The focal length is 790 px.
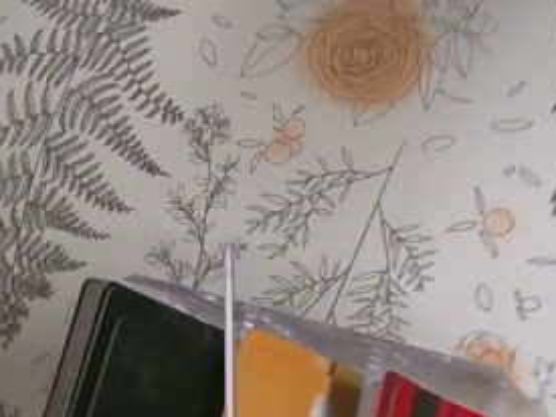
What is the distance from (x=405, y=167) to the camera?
0.896 feet

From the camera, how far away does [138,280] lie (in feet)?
0.883

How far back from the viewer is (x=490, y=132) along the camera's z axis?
10.80 inches

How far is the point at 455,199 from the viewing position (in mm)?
267

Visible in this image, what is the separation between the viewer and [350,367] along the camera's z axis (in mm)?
208

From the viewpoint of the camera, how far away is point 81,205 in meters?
0.283

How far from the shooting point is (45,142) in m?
0.294

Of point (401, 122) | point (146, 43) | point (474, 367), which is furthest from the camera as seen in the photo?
point (146, 43)

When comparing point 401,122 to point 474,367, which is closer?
point 474,367

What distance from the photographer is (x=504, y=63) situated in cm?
28.3

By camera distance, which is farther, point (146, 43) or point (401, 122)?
point (146, 43)

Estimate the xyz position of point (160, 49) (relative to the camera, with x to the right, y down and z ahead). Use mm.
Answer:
(-45, -60, 302)

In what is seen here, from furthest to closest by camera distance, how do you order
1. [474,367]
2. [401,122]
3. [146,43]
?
1. [146,43]
2. [401,122]
3. [474,367]

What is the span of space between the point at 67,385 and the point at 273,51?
0.526ft

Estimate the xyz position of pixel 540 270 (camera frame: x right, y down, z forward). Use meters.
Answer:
(0.083, 0.020, 0.255)

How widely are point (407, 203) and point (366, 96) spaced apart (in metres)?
0.043

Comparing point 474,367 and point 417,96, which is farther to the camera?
point 417,96

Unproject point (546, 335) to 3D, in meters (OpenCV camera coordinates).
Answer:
(0.083, 0.039, 0.247)

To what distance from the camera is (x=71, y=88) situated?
0.301m

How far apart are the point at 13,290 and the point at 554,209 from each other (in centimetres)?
18.6

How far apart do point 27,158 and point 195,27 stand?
0.081 metres

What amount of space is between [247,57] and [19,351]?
0.134m

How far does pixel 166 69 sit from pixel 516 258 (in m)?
0.142
